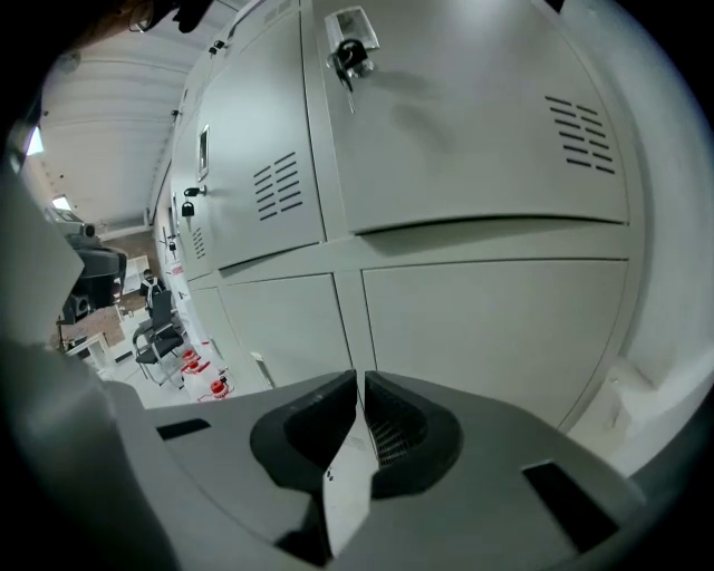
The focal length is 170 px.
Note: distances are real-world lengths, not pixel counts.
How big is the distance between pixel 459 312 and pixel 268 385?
0.421m

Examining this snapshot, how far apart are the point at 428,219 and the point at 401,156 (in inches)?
2.19

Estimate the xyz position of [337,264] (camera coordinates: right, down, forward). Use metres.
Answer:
(-0.022, -0.021, 0.170)

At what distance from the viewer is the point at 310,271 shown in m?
0.186

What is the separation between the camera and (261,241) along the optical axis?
0.204m

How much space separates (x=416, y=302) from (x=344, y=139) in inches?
6.40

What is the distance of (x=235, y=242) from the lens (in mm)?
228

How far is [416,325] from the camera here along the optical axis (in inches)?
6.20

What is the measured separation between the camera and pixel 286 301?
21.9 centimetres

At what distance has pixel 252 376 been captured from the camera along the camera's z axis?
363 mm

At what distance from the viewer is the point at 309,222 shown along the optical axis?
17.1 cm

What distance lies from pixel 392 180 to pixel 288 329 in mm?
229

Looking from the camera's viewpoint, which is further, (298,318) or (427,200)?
(298,318)

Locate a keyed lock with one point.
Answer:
(350, 50)

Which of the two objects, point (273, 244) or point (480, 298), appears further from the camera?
point (273, 244)

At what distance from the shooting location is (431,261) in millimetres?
135

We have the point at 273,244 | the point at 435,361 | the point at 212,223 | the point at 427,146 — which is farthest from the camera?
the point at 212,223

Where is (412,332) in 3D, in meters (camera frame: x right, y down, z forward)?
(0.053, 0.048, 0.161)
